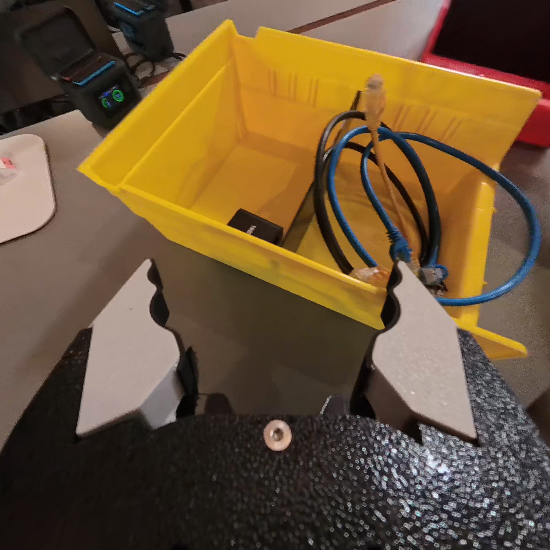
Compute the depth of the yellow bin at pixel 268,98 in camera coordinates. [inches] Reply in plain English. Roughly 10.3in from the viewpoint.
From where this photo was taken, how far away is the surface at 290,189 in inches? Reply in plain English. It's about 10.8in away.
Work out how far the surface at 392,119 is from the camera's viewpoint. [inches] Reply in plain English. The camera is 8.9in from the surface at 392,119.
Depth to the grey table at pixel 89,268, please. [inches] Reply in plain English. It's roughly 9.4in from the lens.
Need depth of the dark divider at pixel 300,220 from the camera. [inches] Reply in plain English. Looks like 10.2in.
Depth estimate for the surface at 506,224, please. [inches] Reply in plain English. Somewhere near 10.1in.
Hey, which is nearer the camera, the surface at 298,231 or the surface at 470,305? Reply in plain English. The surface at 470,305 is in front.
Which is the far one, the surface at 193,32 or the surface at 383,66? Reply in plain English. The surface at 193,32 is more distant.
